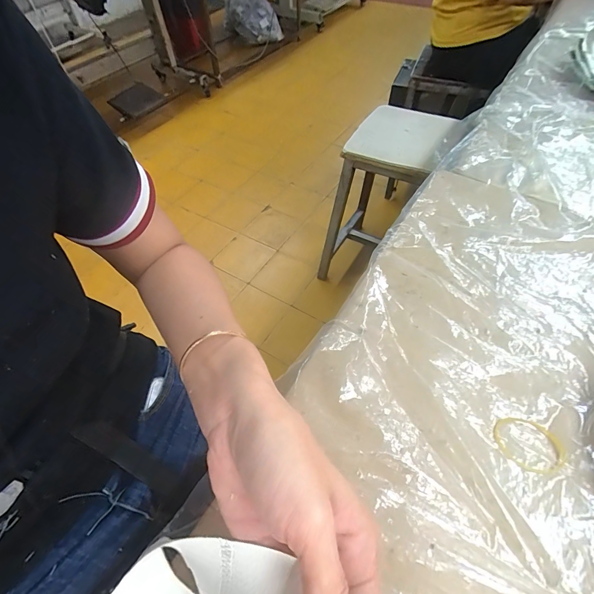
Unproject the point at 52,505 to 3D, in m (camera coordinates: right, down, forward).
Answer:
(-0.206, 0.176, 0.293)

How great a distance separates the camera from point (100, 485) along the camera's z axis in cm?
31.3

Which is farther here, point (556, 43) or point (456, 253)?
point (556, 43)

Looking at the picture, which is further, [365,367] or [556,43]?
[556,43]

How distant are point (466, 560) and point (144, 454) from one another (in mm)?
282

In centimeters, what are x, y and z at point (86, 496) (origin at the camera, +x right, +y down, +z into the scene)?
(-18.5, 17.6, 30.7)

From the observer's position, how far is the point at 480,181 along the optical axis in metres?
0.463

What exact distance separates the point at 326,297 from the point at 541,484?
1.056 metres

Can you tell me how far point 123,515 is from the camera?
31.3 cm

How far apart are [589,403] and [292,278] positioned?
1101mm

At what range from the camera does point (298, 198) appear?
1531mm

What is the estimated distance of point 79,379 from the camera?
30.0 centimetres

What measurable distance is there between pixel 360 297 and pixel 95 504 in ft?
1.030

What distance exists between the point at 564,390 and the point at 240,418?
0.287 metres

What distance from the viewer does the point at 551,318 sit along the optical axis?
339 millimetres

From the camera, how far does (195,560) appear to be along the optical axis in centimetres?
19.0

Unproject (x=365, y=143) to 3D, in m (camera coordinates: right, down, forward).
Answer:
(0.175, -0.394, 0.891)

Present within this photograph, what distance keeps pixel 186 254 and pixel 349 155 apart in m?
0.693

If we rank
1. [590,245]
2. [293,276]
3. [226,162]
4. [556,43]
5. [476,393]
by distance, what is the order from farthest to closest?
[226,162] → [293,276] → [556,43] → [590,245] → [476,393]

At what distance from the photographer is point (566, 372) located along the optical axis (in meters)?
0.305

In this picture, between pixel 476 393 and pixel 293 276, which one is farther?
pixel 293 276

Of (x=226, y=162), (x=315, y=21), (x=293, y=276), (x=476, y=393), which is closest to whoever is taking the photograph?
(x=476, y=393)

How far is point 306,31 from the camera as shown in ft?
7.692
